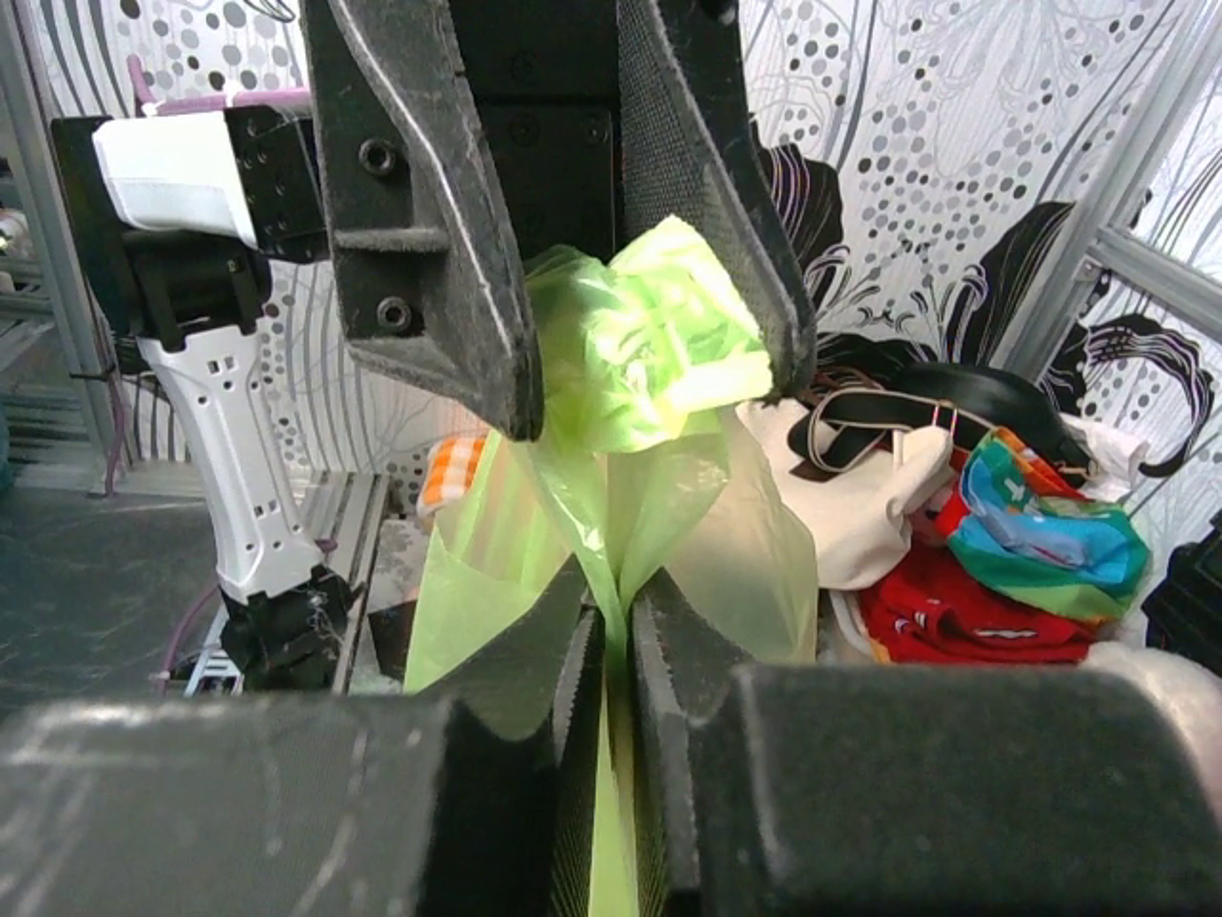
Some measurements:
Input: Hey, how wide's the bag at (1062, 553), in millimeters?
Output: about 210 mm
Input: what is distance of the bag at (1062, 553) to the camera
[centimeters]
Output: about 70.6 cm
